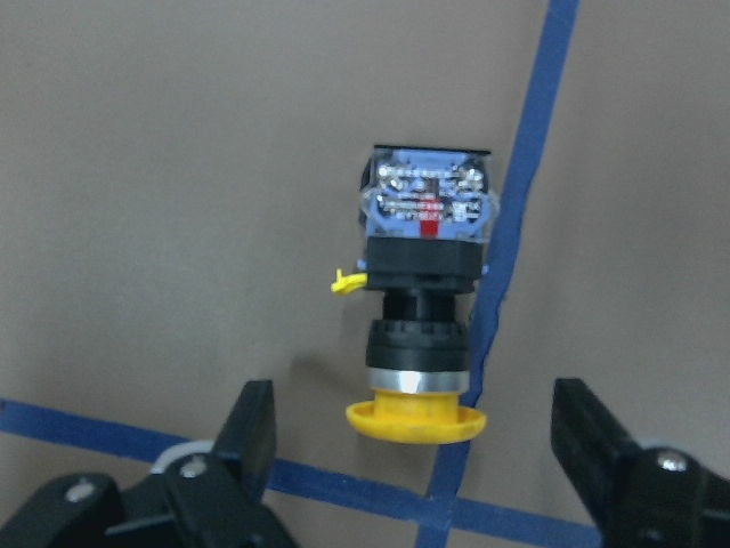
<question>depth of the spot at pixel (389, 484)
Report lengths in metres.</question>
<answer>0.169 metres</answer>
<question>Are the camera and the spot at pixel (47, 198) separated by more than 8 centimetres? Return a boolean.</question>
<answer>true</answer>
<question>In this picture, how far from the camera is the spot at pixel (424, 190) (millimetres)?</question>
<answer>144 millimetres</answer>
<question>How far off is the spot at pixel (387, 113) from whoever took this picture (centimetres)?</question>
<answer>17.2 centimetres</answer>
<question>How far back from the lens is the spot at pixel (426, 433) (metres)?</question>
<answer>0.137 metres</answer>
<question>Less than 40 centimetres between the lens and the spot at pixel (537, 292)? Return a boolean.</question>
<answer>true</answer>
